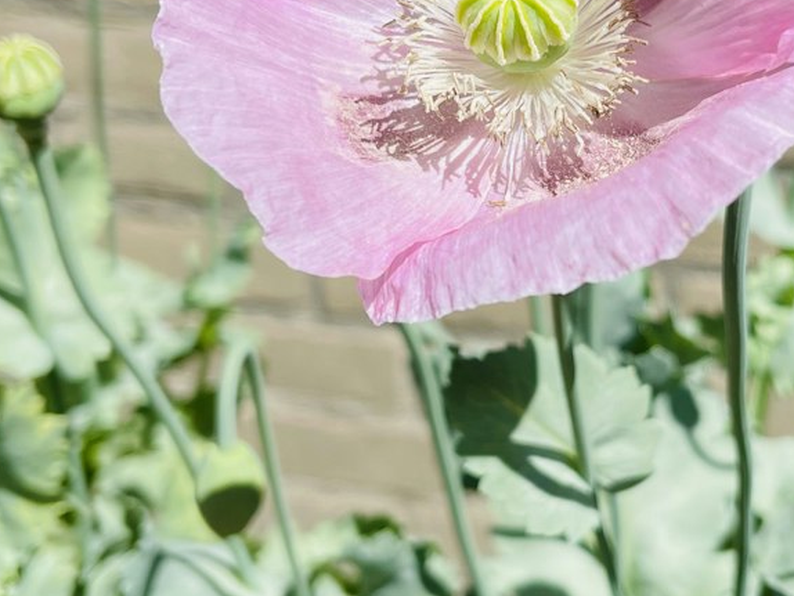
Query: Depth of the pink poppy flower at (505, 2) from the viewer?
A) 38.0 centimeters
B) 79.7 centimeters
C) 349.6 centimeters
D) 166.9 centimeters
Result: A)
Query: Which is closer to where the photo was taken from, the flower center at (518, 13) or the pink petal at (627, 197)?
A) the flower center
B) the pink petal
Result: B)
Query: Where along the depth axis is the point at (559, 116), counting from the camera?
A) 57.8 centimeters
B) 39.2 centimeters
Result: B)
